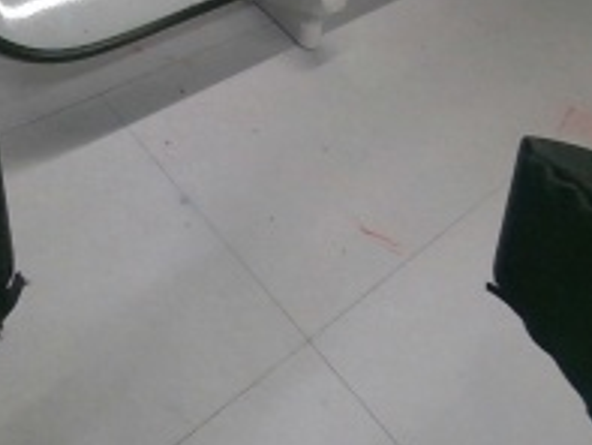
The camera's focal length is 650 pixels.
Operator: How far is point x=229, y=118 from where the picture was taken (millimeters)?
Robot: Roughly 196 mm.
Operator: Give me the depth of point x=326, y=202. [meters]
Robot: Roughly 0.191 m.
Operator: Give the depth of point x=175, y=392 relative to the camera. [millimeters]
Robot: Roughly 145 mm.
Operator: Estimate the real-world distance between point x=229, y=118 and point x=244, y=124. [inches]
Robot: Roughly 0.2 in.
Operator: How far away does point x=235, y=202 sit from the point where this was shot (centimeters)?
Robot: Roughly 18.0 cm.
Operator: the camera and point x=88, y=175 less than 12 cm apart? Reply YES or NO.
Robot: NO.
